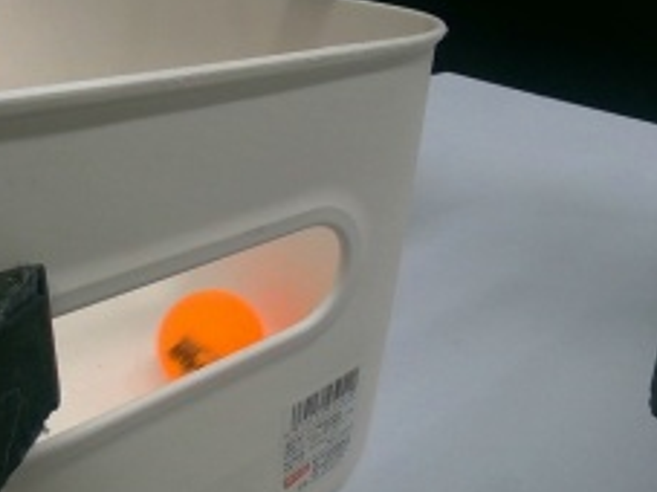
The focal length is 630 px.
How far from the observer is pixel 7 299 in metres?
0.073

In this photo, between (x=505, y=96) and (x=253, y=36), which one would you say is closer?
(x=253, y=36)

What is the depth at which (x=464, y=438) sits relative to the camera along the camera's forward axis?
0.800 ft

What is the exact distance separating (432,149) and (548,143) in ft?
0.356

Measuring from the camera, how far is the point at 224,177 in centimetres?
12.1

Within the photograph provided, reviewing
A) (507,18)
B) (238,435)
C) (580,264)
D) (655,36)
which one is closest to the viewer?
(238,435)

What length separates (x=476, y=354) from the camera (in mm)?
289

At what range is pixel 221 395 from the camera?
146 millimetres

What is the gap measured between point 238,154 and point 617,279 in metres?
0.298

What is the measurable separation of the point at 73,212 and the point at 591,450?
0.219m

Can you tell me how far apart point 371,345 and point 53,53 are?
0.754ft

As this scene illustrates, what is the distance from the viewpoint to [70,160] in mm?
97

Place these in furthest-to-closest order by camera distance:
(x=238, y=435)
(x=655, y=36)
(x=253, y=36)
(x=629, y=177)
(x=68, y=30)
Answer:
(x=655, y=36)
(x=629, y=177)
(x=68, y=30)
(x=253, y=36)
(x=238, y=435)

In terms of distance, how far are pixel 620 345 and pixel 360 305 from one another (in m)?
0.187

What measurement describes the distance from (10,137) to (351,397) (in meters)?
0.132

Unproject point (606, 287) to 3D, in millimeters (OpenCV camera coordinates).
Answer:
(150, 23, 348)

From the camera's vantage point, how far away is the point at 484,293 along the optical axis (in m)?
0.333

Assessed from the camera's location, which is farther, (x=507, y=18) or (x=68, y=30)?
(x=507, y=18)

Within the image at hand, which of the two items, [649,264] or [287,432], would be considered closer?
[287,432]

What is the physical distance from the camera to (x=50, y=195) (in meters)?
0.098

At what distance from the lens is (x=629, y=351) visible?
0.301m

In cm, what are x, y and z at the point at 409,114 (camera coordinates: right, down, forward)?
(2.0, -3.2, 15.5)

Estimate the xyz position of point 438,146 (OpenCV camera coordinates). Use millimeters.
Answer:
(87, -80, 509)
